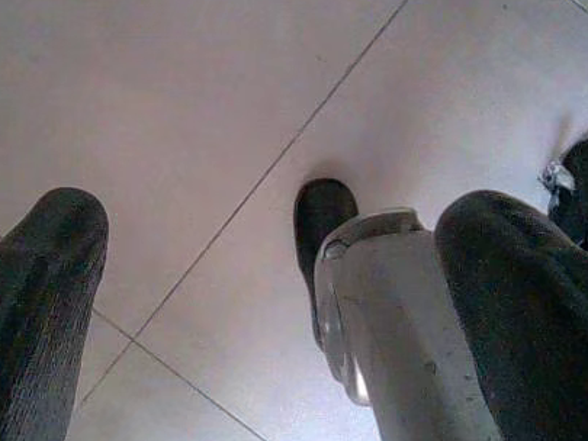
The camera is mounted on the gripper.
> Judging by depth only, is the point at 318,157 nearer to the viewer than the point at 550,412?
No
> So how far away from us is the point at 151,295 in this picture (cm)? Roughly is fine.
63 cm
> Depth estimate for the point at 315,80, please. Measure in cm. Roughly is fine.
60 cm
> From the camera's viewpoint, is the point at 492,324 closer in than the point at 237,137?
Yes
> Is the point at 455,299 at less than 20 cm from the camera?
Yes
